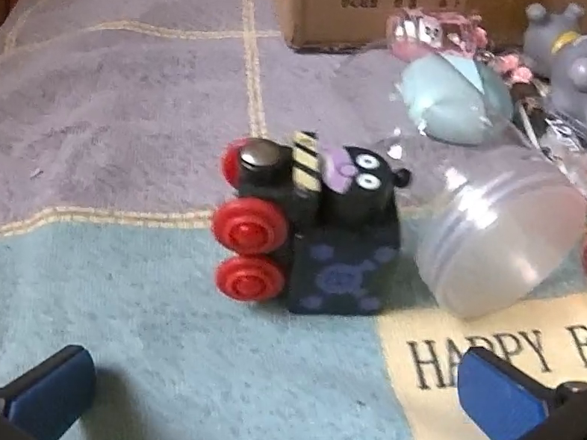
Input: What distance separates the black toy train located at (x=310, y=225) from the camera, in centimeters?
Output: 14.2
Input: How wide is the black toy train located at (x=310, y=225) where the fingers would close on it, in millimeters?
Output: 48
